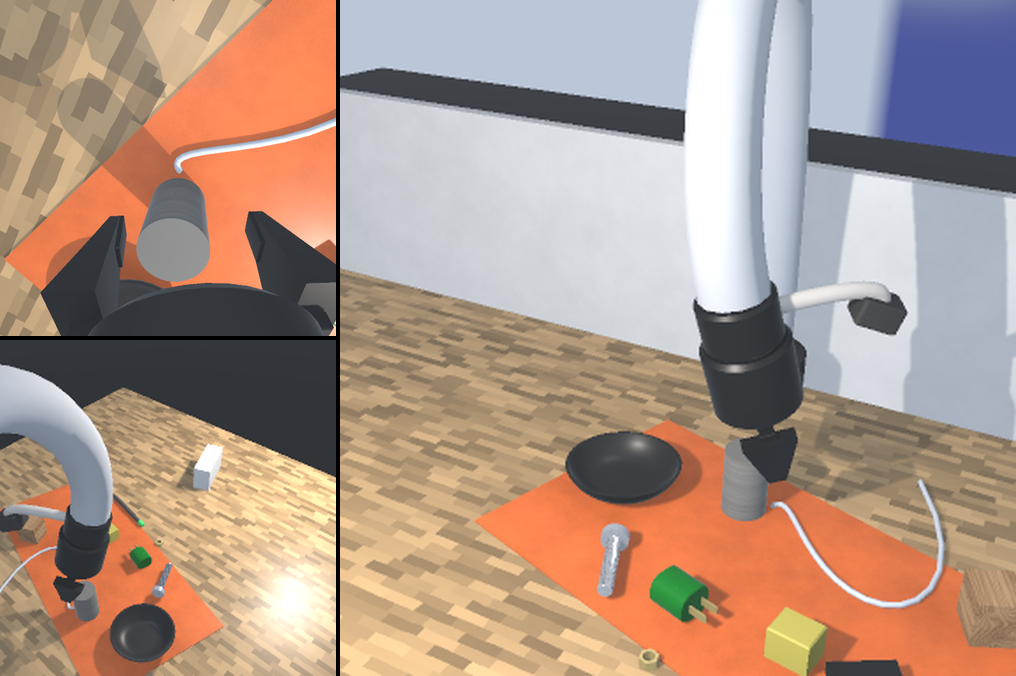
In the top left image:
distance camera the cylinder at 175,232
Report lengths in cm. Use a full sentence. The camera sees the cylinder at 175,232 at a depth of 14 cm.
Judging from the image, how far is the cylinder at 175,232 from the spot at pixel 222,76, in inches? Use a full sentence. The spot at pixel 222,76 lies at a distance from the cylinder at 175,232 of about 4 in.
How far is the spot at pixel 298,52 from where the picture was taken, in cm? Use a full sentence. Looking through the camera, the spot at pixel 298,52 is about 16 cm away.
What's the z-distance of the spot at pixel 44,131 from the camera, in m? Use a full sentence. In this image, the depth of the spot at pixel 44,131 is roughly 0.19 m.
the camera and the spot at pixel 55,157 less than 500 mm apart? Yes.
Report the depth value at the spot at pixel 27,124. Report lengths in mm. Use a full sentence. Measured from the camera, the spot at pixel 27,124 is 192 mm away.
